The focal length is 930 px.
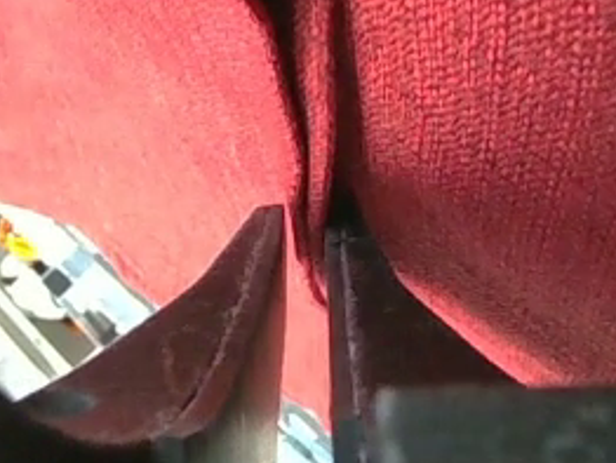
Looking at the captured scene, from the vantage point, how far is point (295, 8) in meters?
0.111

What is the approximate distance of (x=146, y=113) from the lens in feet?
0.603

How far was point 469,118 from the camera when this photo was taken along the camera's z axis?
0.330 feet

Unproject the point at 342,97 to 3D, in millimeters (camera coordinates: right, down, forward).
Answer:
(5, -18, 122)

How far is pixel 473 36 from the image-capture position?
9.0 centimetres

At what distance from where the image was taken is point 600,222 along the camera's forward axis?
9.7cm

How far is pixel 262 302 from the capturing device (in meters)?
0.116

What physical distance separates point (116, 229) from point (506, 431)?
23.3 cm

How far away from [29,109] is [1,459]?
0.205 meters

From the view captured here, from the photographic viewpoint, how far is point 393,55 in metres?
0.104

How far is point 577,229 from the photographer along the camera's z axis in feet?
0.332

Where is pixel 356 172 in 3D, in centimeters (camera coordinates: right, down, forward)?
(0.7, -0.9, 13.6)

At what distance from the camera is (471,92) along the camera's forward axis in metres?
0.097

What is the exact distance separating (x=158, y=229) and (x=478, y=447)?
203 mm

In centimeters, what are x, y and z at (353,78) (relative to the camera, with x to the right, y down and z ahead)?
(0.6, -1.9, 11.5)
